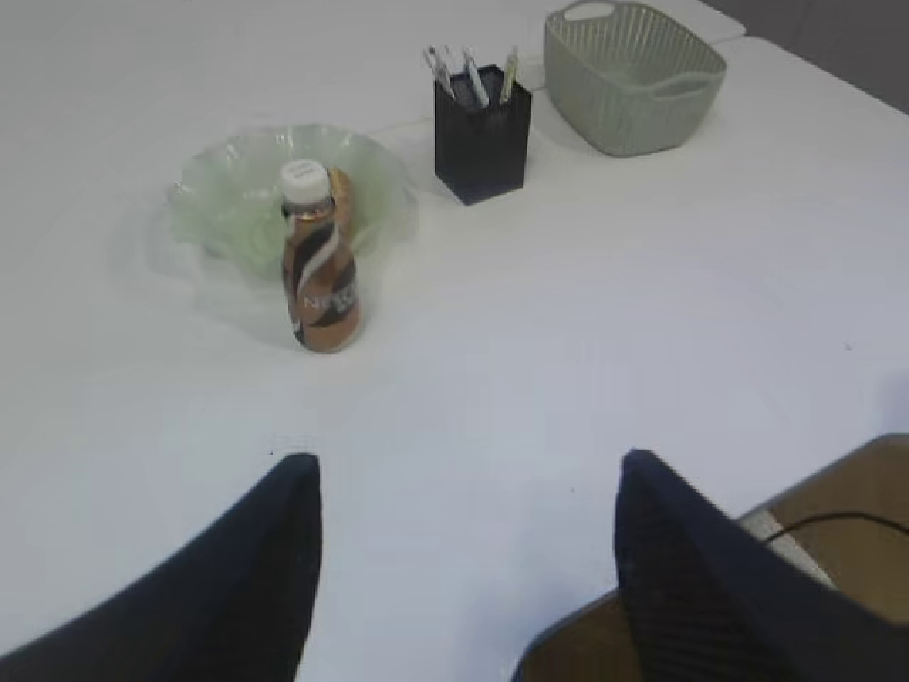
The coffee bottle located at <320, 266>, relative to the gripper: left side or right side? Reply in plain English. Relative to my fingers, the coffee bottle located at <320, 266> is on my left.
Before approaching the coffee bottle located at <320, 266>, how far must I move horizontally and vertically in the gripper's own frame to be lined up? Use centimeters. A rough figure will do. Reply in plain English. The in-plane displacement from the gripper axis to the coffee bottle located at <320, 266> amounts to 10 centimeters to the left and 8 centimeters down.
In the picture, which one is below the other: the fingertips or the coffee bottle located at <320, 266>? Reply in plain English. The fingertips appear below the coffee bottle located at <320, 266> in the picture.
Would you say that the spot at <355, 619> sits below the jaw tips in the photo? Yes.
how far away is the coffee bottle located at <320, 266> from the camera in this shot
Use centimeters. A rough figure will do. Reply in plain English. From the lens, the coffee bottle located at <320, 266> is about 52 centimeters away.
